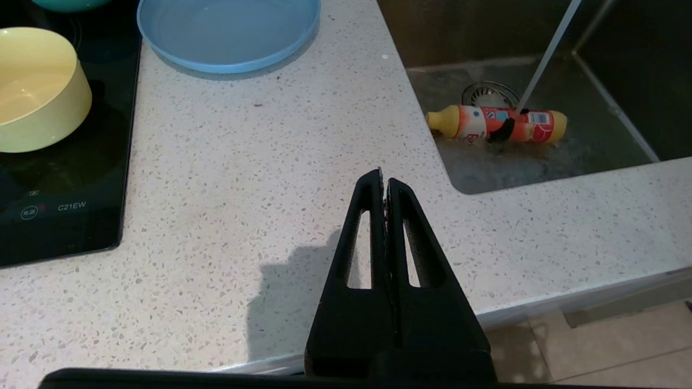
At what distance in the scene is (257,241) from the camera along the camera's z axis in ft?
0.900

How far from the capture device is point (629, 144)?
0.653 m

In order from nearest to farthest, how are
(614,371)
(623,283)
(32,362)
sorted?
(32,362), (623,283), (614,371)

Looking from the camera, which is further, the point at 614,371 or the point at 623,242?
the point at 614,371

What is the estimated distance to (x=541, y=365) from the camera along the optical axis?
3.466ft

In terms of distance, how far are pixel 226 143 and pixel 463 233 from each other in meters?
0.220

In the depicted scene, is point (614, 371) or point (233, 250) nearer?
point (233, 250)

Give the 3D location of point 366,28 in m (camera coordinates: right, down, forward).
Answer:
(0.022, -0.202, 0.416)

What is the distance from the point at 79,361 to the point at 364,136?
0.272m

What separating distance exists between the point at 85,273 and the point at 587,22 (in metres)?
0.913

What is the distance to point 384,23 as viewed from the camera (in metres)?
0.426

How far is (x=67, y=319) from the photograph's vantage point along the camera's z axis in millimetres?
239

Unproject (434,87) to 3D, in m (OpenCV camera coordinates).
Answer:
(0.174, -0.226, 0.706)

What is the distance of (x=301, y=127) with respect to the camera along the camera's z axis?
334 millimetres

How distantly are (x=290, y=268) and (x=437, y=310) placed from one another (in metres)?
0.198

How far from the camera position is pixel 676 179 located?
13.40 inches

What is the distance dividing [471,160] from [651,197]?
31.0 centimetres

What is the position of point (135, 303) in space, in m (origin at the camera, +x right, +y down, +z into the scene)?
(-0.148, 0.072, 0.246)

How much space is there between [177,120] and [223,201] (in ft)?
0.330

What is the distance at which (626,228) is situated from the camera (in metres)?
0.308

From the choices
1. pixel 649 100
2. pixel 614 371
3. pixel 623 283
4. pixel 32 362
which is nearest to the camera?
pixel 32 362

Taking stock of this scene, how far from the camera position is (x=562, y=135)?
2.015 ft

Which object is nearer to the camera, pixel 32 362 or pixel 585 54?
pixel 32 362
